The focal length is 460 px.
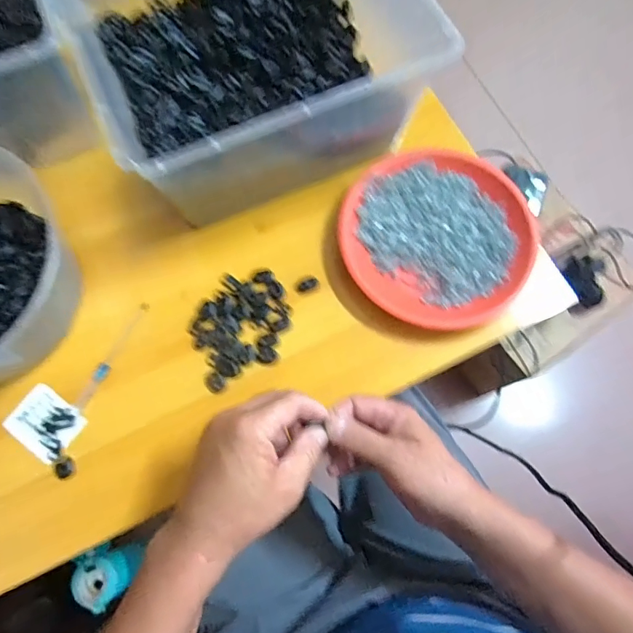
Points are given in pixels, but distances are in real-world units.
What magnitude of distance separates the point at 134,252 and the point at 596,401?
1.17 metres

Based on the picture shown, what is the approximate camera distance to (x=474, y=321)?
451 mm

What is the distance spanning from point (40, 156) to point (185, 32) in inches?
8.43

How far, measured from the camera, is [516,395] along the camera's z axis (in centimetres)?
127.8

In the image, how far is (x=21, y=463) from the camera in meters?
0.41

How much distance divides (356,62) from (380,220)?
20.3 centimetres

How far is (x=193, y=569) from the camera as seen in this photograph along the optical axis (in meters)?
0.29

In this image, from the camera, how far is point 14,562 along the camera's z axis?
0.38 meters

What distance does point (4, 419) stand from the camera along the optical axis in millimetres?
419

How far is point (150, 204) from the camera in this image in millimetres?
467

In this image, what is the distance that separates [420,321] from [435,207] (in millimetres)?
124

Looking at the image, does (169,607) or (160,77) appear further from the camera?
(160,77)

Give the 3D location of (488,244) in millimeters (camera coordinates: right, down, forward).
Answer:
(176, -73, 466)

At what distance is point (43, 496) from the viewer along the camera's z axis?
0.40 m

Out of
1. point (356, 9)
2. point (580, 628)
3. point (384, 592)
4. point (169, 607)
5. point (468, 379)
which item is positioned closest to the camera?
point (169, 607)

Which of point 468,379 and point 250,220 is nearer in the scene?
point 250,220

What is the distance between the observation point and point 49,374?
43.6 centimetres

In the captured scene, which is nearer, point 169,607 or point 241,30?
point 169,607

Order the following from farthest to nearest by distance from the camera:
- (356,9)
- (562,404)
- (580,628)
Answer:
1. (562,404)
2. (356,9)
3. (580,628)

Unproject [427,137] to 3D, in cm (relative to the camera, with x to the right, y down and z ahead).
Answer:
(12.9, -20.8, 52.9)

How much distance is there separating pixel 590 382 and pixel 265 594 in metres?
1.04

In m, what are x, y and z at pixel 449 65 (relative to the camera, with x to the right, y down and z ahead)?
(0.115, -0.218, 0.395)

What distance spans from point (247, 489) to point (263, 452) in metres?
0.03
